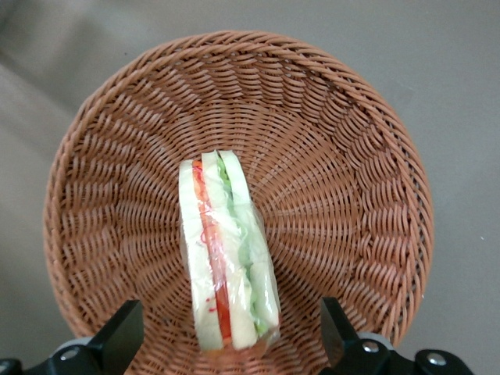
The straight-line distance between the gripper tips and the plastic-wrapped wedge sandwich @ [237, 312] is 0.016 meters.
